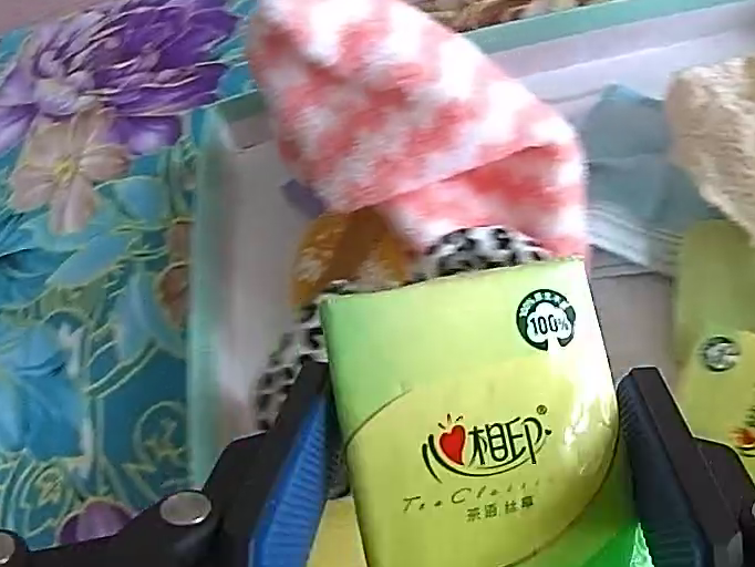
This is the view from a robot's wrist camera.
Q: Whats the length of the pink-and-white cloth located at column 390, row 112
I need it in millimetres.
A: 116 mm
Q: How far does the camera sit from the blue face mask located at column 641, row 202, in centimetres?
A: 21.6 cm
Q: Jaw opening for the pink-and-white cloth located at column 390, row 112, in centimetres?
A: 5.6 cm
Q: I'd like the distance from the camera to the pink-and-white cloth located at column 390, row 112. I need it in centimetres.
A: 18.6 cm
